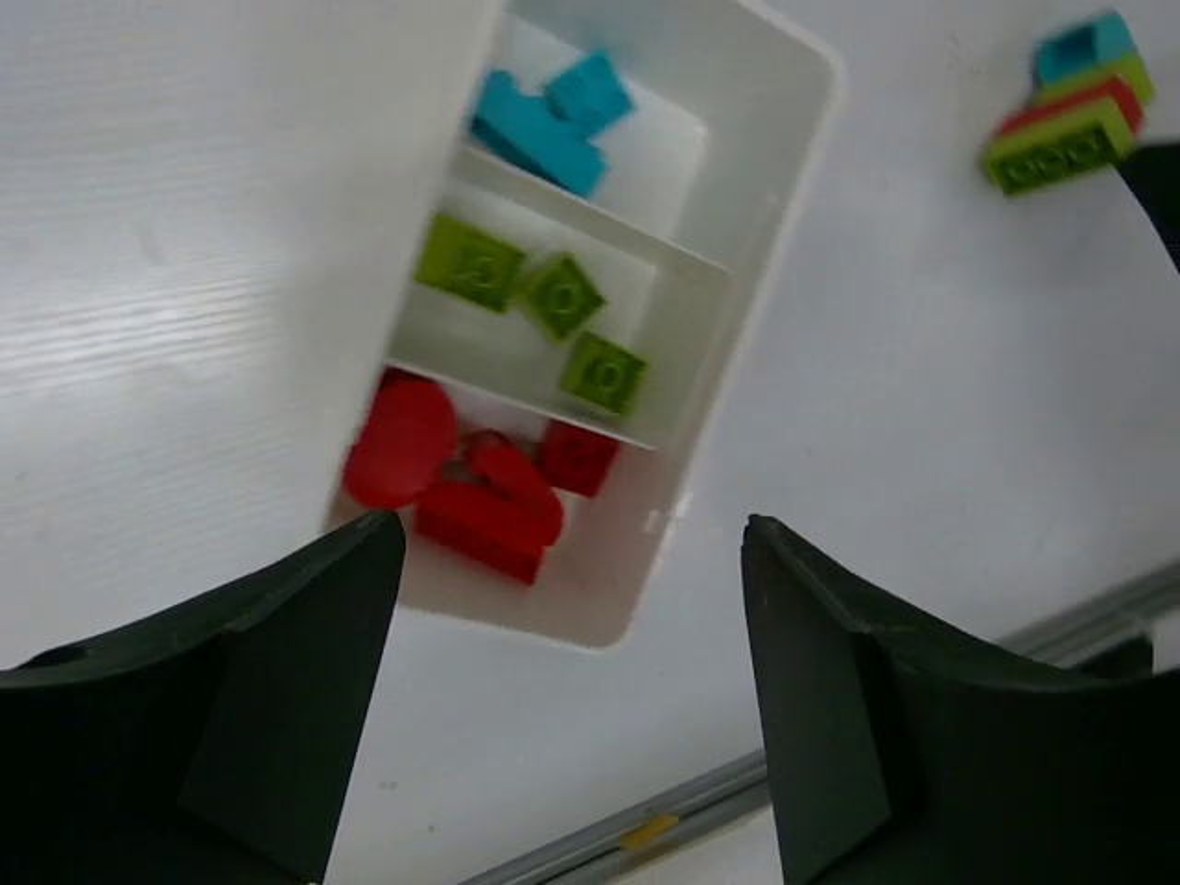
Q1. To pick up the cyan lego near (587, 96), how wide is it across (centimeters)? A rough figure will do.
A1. Just about 3cm.

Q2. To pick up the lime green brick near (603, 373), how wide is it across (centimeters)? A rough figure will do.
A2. Just about 4cm.

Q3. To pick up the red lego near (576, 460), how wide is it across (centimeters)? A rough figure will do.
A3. Just about 4cm.

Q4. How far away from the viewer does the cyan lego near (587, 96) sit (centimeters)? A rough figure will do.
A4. Maybe 32cm.

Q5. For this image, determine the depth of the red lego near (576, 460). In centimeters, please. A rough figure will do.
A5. I'd say 36cm.

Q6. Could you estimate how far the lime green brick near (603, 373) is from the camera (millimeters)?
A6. Depth: 359mm.

